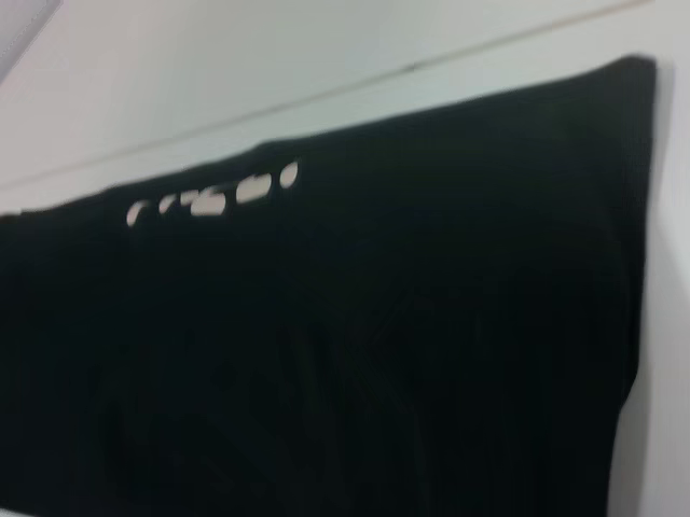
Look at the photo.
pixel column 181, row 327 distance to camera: 36.1 cm
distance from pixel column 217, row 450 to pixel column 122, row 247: 20.4 cm
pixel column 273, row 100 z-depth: 47.8 cm
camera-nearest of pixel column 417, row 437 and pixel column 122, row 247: pixel column 417, row 437
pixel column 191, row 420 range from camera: 31.6 cm
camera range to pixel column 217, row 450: 29.8 cm
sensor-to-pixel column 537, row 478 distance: 21.9 cm
